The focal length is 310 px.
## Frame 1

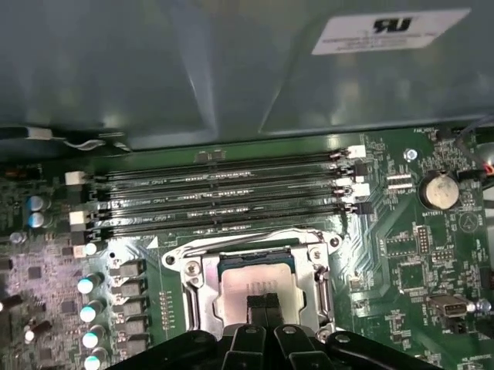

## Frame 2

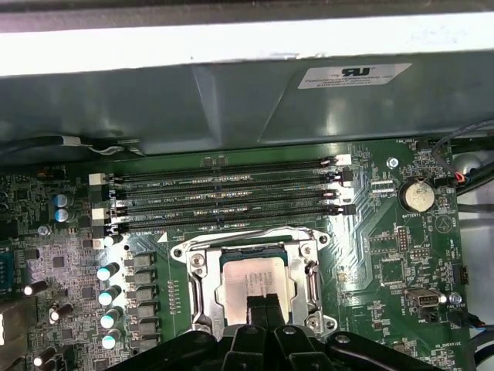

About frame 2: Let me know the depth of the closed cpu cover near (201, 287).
7.5 inches.
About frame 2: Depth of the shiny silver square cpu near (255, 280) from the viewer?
7.4 inches.
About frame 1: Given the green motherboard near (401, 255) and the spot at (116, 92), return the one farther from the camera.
The green motherboard near (401, 255).
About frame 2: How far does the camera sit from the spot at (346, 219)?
8.0 inches.
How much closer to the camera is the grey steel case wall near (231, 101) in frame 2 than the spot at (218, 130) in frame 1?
1.8 inches.
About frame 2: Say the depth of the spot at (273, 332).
4.6 inches.
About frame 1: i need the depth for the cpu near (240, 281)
6.5 inches.
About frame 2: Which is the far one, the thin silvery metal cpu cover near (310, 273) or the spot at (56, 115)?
The thin silvery metal cpu cover near (310, 273).
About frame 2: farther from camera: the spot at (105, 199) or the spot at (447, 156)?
The spot at (447, 156).
